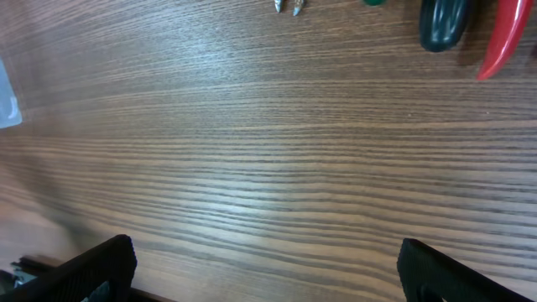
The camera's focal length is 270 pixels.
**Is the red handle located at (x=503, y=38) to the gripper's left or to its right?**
Right.

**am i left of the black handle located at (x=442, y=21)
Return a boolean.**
True

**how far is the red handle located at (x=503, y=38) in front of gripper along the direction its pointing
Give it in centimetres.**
7.3 centimetres.

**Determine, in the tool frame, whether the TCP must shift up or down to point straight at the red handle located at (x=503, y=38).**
Up.

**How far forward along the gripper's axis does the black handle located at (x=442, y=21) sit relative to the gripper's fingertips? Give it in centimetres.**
8.3 centimetres.

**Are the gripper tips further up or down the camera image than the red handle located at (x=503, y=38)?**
Down.

